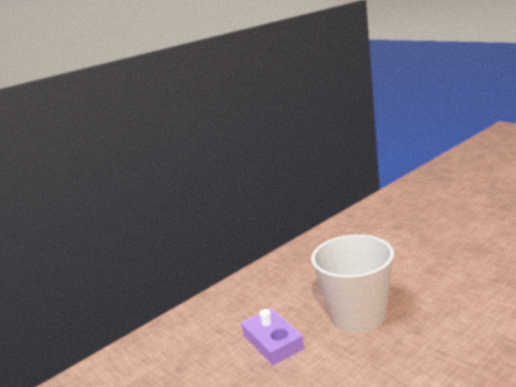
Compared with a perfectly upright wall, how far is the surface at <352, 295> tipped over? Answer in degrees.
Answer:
9°
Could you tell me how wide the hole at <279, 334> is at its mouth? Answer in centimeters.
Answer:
2 centimeters
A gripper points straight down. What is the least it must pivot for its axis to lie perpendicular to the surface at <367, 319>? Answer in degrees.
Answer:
81°
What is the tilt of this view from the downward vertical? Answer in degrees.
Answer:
67°
